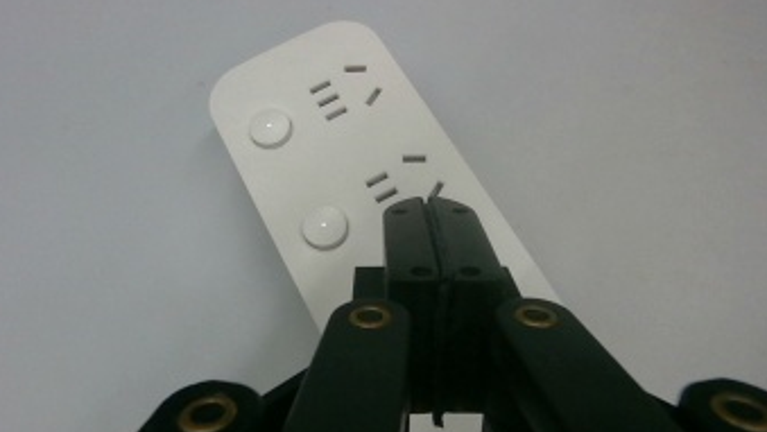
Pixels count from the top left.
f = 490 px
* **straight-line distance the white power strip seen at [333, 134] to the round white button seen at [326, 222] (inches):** 1.3
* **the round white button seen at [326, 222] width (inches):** 0.5
